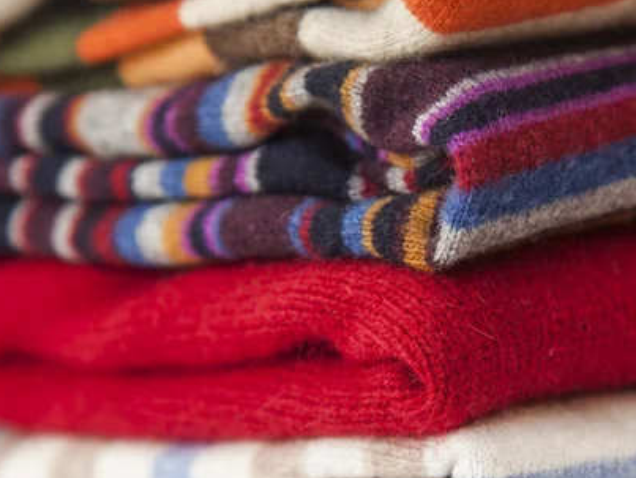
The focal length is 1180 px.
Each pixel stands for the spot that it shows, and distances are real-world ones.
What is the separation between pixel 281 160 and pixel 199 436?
12 centimetres

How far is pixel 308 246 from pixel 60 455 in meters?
0.18

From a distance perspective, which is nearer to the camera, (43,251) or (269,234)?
(269,234)

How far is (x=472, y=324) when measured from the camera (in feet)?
1.31

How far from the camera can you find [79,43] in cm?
54

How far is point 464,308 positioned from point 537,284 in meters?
0.04

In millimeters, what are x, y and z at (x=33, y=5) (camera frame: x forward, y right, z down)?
(555, -131, -108)

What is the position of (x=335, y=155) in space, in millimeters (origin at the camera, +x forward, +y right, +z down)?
(455, 7, -32)

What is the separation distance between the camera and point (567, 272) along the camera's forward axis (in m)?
0.44

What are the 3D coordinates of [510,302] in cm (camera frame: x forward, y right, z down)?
(41, 7, 2)

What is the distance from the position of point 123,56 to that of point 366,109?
0.58 feet

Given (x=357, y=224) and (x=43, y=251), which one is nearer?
(x=357, y=224)

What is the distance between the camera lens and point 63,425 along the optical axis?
1.77 ft

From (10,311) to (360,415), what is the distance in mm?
202

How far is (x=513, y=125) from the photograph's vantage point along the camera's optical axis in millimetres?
399

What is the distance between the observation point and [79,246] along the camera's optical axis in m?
0.53

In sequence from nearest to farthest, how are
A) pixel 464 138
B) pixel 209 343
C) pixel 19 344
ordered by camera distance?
1. pixel 464 138
2. pixel 209 343
3. pixel 19 344

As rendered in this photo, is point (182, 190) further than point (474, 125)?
Yes

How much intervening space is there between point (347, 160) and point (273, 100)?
1.5 inches

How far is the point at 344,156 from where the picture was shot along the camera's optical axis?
0.46m

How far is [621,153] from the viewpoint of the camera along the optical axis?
433mm

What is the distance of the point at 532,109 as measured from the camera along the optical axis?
409 mm

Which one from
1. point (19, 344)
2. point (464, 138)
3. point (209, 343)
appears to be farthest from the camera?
point (19, 344)
